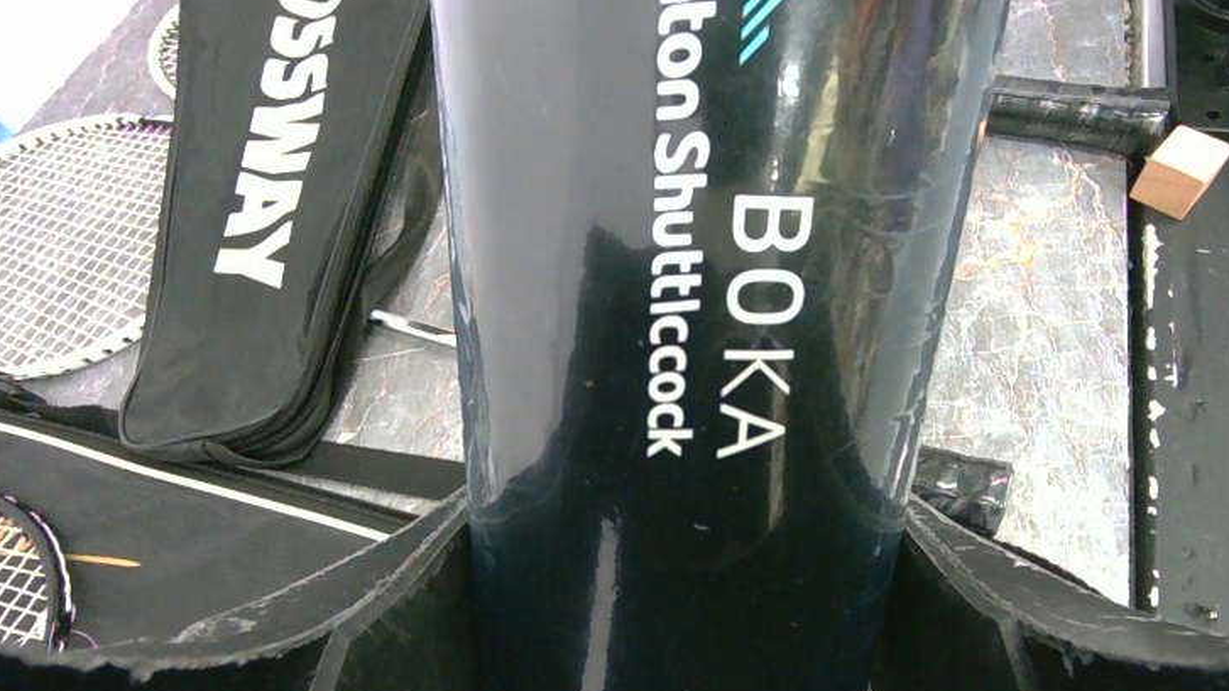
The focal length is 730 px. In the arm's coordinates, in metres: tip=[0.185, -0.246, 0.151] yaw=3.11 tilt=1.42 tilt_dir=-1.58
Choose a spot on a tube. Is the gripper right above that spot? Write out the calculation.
Tube: at (714, 137)
Going straight down, the gripper lands at: (683, 485)
Gap right in the picture: about 0.021 m
Gap up in the picture: about -0.004 m
Picture right, in the arm's axes = (cos(yaw), sin(yaw)) = (cos(3.11), sin(3.11)) = (-1.000, 0.032)
Picture up, in the arm's axes = (-sin(yaw), cos(yaw)) = (-0.032, -1.000)
Move = gap right * picture right + gap up * picture up = 0.021 * (-1.000, 0.032) + (-0.004) * (-0.032, -1.000) = (-0.021, 0.005) m
Target = tip + move = (0.185, -0.246) + (-0.021, 0.005) = (0.164, -0.241) m
Length of the move = sqrt((-0.021)^2 + 0.005^2) = 0.022 m
Lined up (within 0.02 m)? 0.022 >= 0.02, so no
